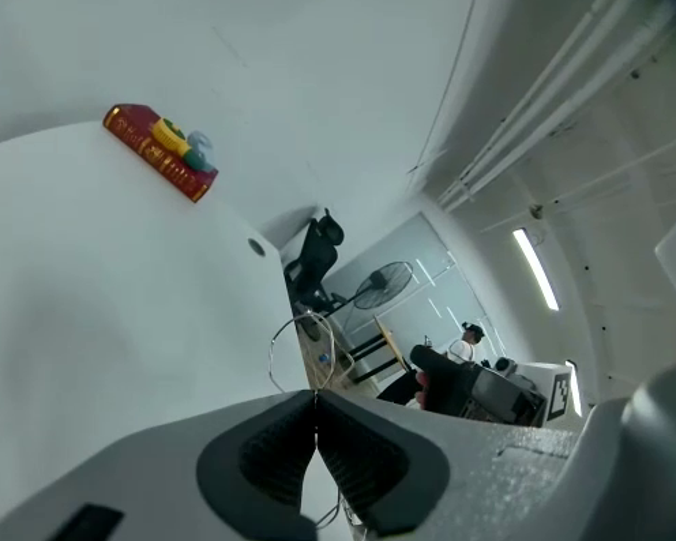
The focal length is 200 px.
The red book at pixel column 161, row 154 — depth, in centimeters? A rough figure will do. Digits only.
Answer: 31
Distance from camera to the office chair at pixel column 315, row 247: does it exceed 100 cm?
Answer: yes
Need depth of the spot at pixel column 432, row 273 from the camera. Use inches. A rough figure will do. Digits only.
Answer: 135
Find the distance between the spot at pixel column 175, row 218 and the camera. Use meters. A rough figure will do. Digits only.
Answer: 0.31
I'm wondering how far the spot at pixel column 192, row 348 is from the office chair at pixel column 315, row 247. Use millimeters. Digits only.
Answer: 1490
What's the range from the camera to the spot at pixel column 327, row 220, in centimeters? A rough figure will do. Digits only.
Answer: 158
